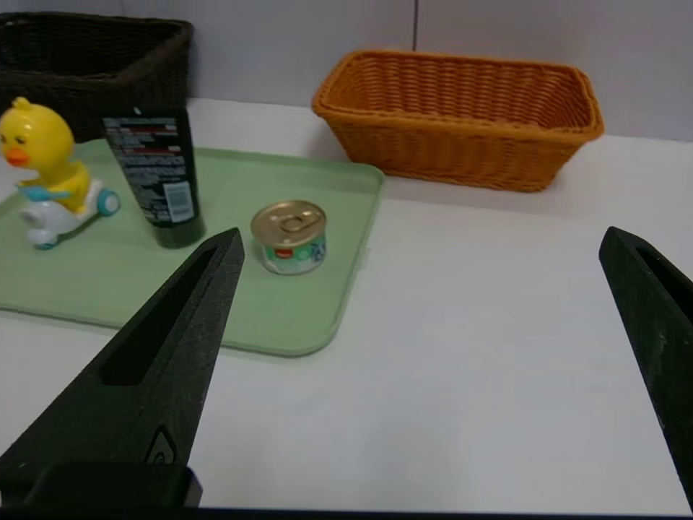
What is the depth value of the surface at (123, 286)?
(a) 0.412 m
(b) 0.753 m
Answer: (a) 0.412 m
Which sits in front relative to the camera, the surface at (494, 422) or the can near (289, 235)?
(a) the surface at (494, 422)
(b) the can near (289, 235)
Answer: (a) the surface at (494, 422)
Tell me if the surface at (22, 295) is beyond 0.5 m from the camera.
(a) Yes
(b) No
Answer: (b) No
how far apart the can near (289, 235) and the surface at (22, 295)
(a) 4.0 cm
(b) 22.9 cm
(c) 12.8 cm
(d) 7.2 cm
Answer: (b) 22.9 cm
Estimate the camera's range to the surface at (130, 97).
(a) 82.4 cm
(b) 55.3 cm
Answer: (b) 55.3 cm
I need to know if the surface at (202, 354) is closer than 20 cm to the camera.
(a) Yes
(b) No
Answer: (a) Yes
